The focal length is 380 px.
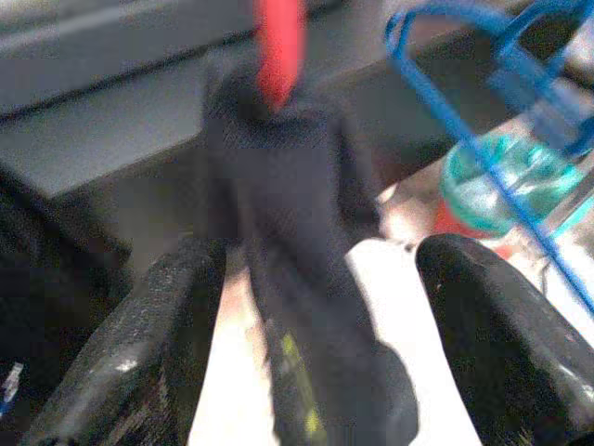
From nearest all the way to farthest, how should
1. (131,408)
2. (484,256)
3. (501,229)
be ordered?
(131,408), (484,256), (501,229)

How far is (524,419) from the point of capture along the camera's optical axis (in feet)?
0.204

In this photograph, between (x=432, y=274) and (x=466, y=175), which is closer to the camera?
(x=432, y=274)

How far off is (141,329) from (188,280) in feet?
0.045

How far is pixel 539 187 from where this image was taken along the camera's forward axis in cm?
79.3

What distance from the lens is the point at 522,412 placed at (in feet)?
0.205

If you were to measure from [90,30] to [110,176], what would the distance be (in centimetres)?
20.9

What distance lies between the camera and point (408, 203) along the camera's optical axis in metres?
1.127

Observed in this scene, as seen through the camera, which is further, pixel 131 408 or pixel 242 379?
pixel 242 379

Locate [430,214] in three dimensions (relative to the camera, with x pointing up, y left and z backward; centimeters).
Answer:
(1.7, -37.4, -108.3)

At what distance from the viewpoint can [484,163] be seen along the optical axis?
227mm

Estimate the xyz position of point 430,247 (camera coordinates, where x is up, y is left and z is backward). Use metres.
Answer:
(-0.007, -0.035, -0.102)

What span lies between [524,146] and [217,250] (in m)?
0.939

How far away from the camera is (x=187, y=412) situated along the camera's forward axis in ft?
0.231

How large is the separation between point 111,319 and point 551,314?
0.075 m

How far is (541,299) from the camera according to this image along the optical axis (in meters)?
0.069

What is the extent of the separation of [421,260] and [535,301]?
0.041m

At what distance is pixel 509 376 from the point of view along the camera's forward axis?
6.5 cm

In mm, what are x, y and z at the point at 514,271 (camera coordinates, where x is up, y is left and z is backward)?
(-10, -43, -76)

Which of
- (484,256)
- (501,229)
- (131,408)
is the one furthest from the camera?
(501,229)

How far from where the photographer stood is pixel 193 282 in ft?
0.238

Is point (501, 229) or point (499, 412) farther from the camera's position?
point (501, 229)
